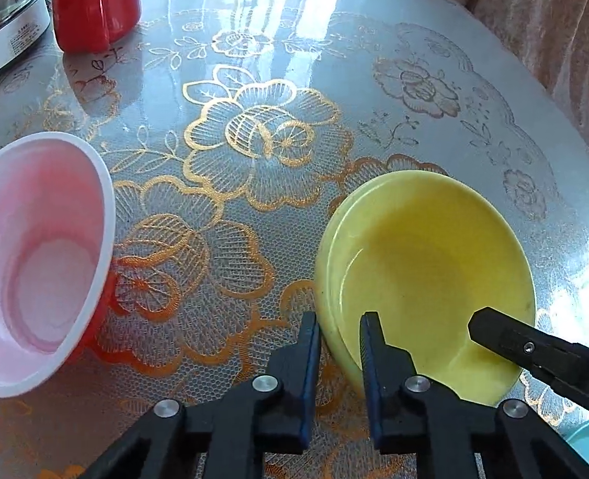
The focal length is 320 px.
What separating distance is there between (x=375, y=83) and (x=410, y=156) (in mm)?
85

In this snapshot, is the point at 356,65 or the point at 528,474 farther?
the point at 356,65

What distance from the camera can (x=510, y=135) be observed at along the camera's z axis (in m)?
0.265

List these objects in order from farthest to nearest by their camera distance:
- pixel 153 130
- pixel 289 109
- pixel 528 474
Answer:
1. pixel 289 109
2. pixel 153 130
3. pixel 528 474

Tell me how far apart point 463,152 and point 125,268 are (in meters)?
0.256

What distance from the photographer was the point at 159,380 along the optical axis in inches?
5.13

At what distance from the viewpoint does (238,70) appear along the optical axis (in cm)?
22.9

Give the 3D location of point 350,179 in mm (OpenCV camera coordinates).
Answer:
(35, -38, 198)

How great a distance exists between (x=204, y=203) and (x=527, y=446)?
0.175m

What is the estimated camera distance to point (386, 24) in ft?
1.054

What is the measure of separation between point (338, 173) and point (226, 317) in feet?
0.362

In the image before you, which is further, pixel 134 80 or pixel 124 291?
pixel 134 80

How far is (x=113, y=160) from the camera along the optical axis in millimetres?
175

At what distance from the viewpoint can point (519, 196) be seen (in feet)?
0.739

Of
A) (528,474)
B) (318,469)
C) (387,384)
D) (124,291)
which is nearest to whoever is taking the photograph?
(528,474)

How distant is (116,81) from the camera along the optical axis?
8.11 inches

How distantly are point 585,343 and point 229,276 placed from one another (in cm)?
27.5

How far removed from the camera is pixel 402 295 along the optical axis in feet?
0.522

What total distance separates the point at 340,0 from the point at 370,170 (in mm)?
294

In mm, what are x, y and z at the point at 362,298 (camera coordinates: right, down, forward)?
(33, 29, 154)

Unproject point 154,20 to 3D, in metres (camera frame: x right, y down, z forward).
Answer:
(-0.153, -0.220, 0.252)

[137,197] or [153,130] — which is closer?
[137,197]

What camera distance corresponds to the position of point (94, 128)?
18.3 cm
